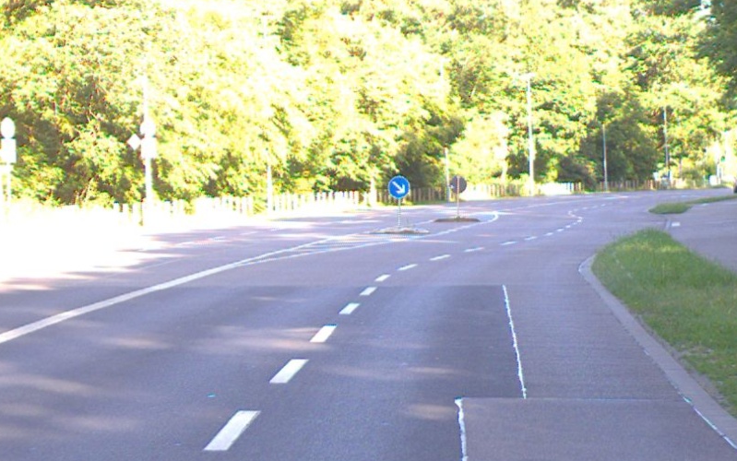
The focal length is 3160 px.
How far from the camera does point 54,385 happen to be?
2361 centimetres

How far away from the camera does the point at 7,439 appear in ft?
62.3

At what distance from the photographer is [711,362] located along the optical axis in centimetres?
2699

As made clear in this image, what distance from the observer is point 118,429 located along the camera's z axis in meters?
19.8

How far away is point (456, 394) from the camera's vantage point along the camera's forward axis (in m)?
22.8

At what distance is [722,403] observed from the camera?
22.3m
